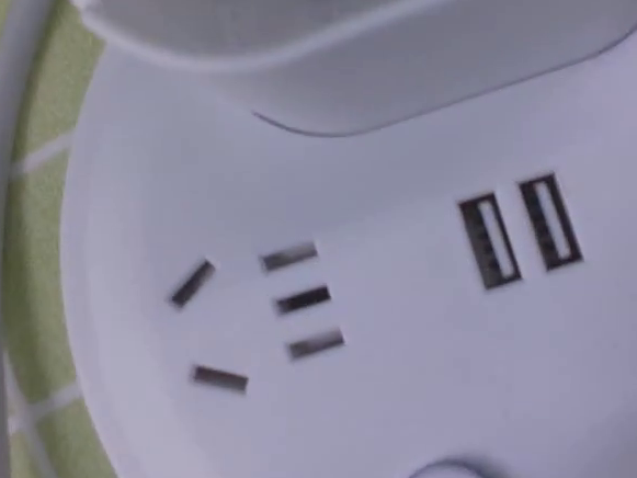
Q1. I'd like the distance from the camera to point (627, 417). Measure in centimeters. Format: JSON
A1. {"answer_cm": 13.0}

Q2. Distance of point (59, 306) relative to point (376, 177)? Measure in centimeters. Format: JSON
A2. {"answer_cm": 6.8}

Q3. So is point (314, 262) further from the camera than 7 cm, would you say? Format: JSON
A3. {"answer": true}

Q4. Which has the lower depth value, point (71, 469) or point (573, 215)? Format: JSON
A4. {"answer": "point (573, 215)"}

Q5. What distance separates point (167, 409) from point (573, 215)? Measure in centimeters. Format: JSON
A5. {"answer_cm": 6.2}

